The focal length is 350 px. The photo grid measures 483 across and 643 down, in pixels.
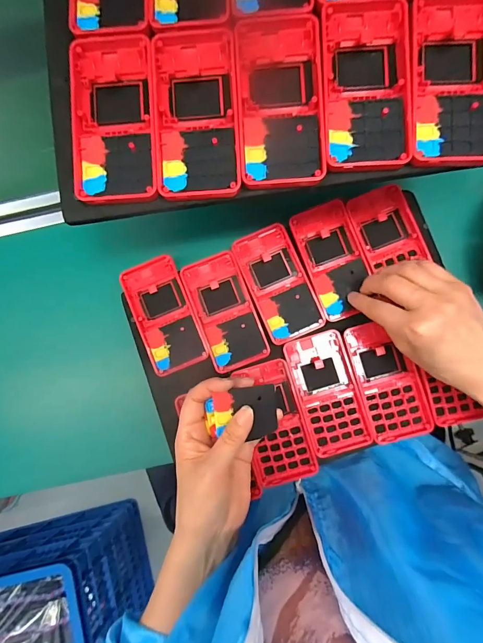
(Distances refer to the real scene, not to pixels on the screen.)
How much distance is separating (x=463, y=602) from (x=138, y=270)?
0.39 metres

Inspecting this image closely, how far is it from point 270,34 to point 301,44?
0.079ft

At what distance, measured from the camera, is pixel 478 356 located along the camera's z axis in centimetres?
29.0

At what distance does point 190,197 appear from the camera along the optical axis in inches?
10.35

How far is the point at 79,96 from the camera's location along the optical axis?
27.0 centimetres

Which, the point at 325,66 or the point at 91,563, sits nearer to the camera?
the point at 325,66

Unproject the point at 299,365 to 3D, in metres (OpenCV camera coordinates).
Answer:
(0.062, 0.047, 0.374)

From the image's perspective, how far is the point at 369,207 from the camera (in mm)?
389

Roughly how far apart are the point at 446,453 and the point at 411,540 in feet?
0.87

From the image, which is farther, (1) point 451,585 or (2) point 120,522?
(2) point 120,522

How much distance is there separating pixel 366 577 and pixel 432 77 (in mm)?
377

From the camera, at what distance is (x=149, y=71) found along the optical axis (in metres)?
0.26

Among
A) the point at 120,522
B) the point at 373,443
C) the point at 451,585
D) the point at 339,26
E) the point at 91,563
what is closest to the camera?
the point at 451,585

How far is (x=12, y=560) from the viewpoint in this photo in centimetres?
89.5

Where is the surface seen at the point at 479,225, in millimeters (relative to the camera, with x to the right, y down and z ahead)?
(269, -108, 395)

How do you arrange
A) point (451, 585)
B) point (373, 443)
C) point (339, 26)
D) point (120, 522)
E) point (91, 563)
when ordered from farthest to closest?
point (120, 522) → point (91, 563) → point (373, 443) → point (339, 26) → point (451, 585)

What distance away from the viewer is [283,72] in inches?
10.65

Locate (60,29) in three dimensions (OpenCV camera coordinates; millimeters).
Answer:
(-153, -247, 296)

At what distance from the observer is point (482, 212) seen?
0.39m

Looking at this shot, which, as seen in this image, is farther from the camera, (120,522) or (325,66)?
(120,522)

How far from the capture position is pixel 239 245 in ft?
1.27

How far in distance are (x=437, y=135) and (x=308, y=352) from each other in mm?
219

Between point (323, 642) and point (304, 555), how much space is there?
6.9 centimetres
